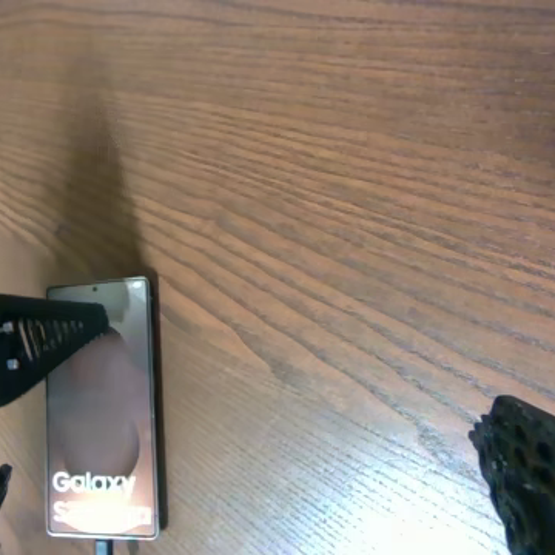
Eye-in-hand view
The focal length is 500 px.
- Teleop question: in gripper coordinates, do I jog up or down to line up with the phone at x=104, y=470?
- Down.
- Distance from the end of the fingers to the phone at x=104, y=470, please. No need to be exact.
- Approximately 26 cm.
